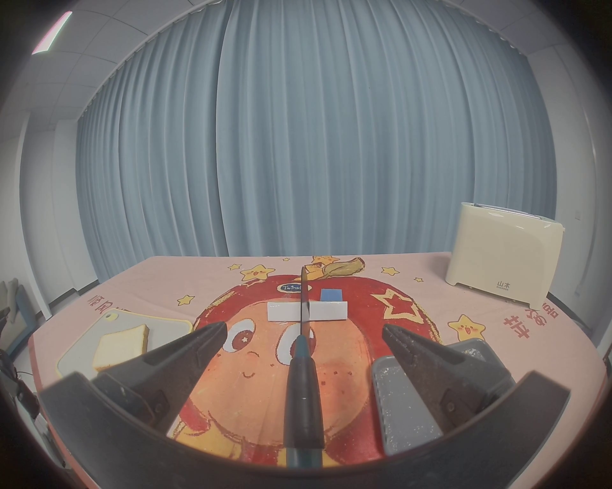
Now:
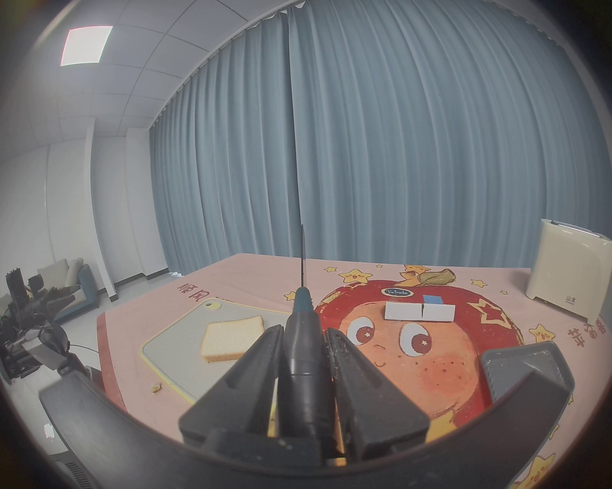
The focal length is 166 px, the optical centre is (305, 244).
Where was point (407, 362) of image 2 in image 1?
[280, 371]
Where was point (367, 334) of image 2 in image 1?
[244, 339]
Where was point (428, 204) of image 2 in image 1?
[350, 194]
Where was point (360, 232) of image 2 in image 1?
[283, 225]
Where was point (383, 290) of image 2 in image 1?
[280, 287]
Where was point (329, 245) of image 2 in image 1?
[253, 241]
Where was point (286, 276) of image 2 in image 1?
[187, 278]
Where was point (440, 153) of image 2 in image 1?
[362, 144]
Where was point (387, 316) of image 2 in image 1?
[270, 317]
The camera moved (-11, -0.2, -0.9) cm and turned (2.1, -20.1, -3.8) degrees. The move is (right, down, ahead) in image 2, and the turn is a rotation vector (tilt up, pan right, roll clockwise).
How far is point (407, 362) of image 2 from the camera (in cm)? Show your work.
Match in image 1: (280, 371)
Lens distortion: too large to triangulate
Depth by eye ≈ 15.8 cm
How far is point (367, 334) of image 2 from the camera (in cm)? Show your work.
Match in image 1: (244, 339)
Lens distortion: too large to triangulate
Depth by eye ≈ 21.8 cm
